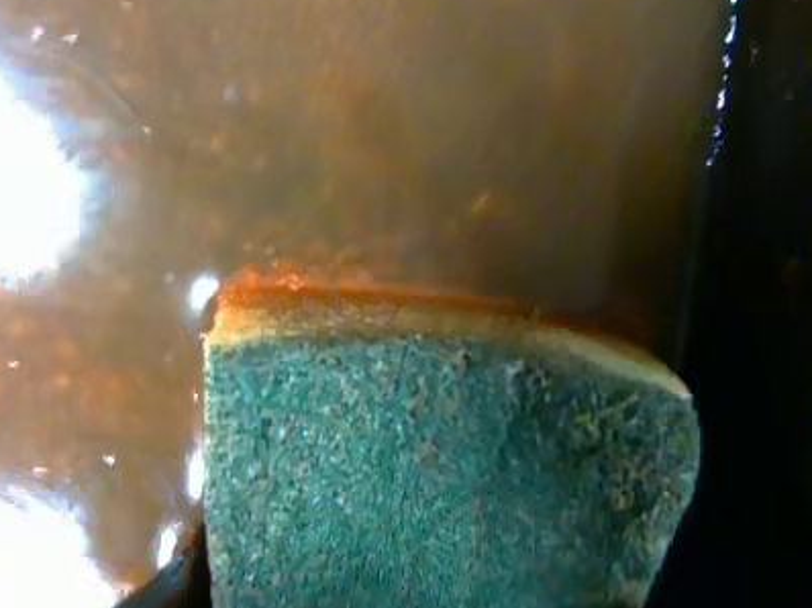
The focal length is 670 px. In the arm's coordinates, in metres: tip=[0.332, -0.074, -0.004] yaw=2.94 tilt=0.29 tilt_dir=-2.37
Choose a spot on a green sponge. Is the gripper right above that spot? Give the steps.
Green sponge: at (427, 502)
Where the gripper would land: (402, 572)
Gap right in the image ~ 0.000 m
Gap up in the image ~ 0.020 m
Image right, in the arm's axes = (cos(yaw), sin(yaw)) = (cos(2.94), sin(2.94)) = (-0.980, 0.200)
Image up, in the arm's axes = (-sin(yaw), cos(yaw)) = (-0.200, -0.980)
Move = gap right * image right + gap up * image up = 0.000 * (-0.980, 0.200) + 0.020 * (-0.200, -0.980) = (-0.004, -0.020) m
New position = tip + move = (0.332, -0.074) + (-0.004, -0.020) = (0.328, -0.094) m
Length of the move = sqrt((-0.004)**2 + (-0.020)**2) = 0.02040 m
Lined up (within 0.02 m)? 0.02040 >= 0.02, so no
